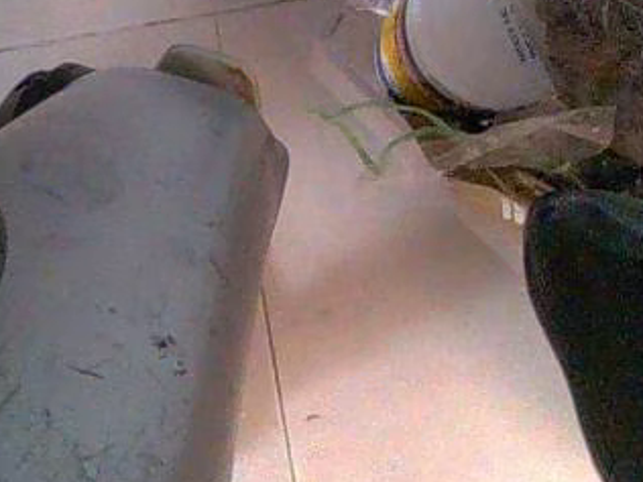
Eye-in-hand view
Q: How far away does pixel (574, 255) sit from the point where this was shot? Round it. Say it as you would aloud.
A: ten centimetres
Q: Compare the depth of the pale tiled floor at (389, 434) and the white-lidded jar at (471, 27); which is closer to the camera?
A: the white-lidded jar
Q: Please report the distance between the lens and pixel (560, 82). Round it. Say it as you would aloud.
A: twenty-eight centimetres
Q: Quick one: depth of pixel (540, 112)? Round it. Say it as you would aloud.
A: twenty-nine centimetres
